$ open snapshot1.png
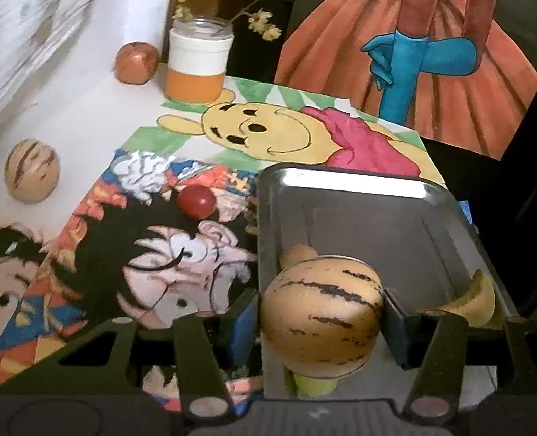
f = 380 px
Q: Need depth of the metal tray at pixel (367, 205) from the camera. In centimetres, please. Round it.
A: 36 cm
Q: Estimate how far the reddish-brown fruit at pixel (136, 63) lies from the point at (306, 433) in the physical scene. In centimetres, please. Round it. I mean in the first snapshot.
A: 52 cm
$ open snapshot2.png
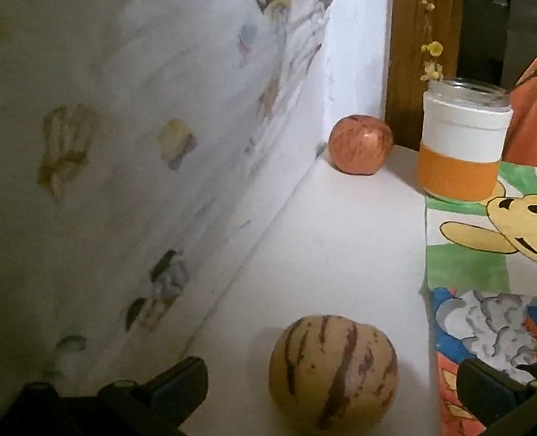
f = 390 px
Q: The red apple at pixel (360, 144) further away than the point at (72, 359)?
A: yep
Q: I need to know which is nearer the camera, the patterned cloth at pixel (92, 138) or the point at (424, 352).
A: the patterned cloth at pixel (92, 138)
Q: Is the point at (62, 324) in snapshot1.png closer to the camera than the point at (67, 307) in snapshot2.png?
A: nope
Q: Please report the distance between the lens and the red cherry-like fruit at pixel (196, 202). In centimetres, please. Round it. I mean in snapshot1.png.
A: 30 cm
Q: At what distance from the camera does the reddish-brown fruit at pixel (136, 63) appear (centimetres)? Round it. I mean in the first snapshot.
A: 47 cm
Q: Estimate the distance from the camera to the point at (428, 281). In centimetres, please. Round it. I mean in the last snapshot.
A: 23 cm
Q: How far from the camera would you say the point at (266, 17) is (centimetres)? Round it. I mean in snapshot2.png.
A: 16 cm
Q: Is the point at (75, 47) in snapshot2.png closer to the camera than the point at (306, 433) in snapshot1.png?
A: nope
